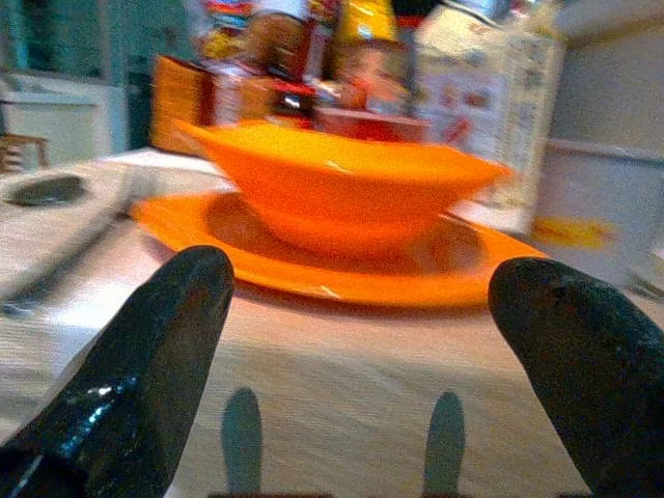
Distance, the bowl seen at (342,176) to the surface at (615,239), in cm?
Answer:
Around 17.2 cm.
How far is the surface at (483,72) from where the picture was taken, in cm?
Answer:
Around 44.4 cm.
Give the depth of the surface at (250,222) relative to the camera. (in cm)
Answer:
Around 26.4 cm.
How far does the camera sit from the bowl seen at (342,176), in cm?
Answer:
Around 16.9 cm.
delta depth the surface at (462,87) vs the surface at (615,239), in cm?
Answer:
Around 23.4 cm.
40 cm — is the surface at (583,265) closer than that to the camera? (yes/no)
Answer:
Yes.
